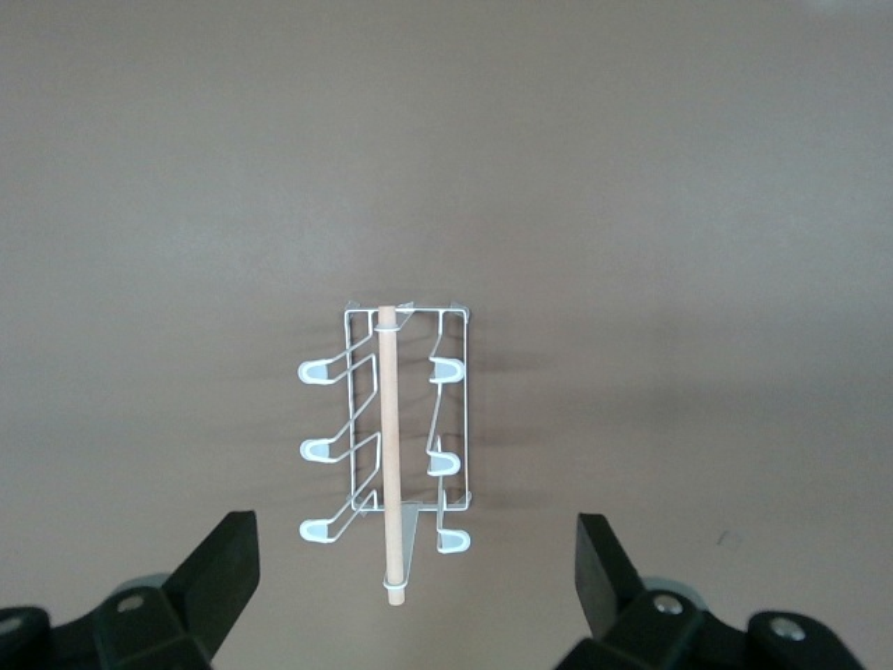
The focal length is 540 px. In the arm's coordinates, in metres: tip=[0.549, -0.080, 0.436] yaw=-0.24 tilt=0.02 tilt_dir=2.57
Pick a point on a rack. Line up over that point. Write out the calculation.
Rack: pixel (357, 352)
Where the gripper would land: (448, 364)
Offset right in the image ≈ -0.099 m
Offset up in the image ≈ 0.016 m
Image right, in the arm's axes = (cos(yaw), sin(yaw)) = (cos(-0.24), sin(-0.24)) = (0.971, -0.238)
Image up, in the arm's axes = (-sin(yaw), cos(yaw)) = (0.238, 0.971)
Move = offset right · image right + offset up · image up = -0.099 · (0.971, -0.238) + 0.016 · (0.238, 0.971) = (-0.092, 0.039) m
New position = tip + move = (0.549, -0.080) + (-0.092, 0.039) = (0.457, -0.041) m
Length of the move = √((-0.092)² + 0.039²) = 0.100 m
Already lined up (within 0.02 m)? 0.100 ≥ 0.02, so no
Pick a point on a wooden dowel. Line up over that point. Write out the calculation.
Wooden dowel: pixel (385, 313)
Where the gripper would land: (448, 364)
Offset right in the image ≈ -0.042 m
Offset up in the image ≈ 0.063 m
Image right, in the arm's axes = (cos(yaw), sin(yaw)) = (cos(-0.24), sin(-0.24)) = (0.971, -0.238)
Image up, in the arm's axes = (-sin(yaw), cos(yaw)) = (0.238, 0.971)
Move = offset right · image right + offset up · image up = -0.042 · (0.971, -0.238) + 0.063 · (0.238, 0.971) = (-0.026, 0.071) m
New position = tip + move = (0.549, -0.080) + (-0.026, 0.071) = (0.523, -0.009) m
Length of the move = √((-0.026)² + 0.071²) = 0.076 m
Already lined up (within 0.02 m)? 0.076 ≥ 0.02, so no
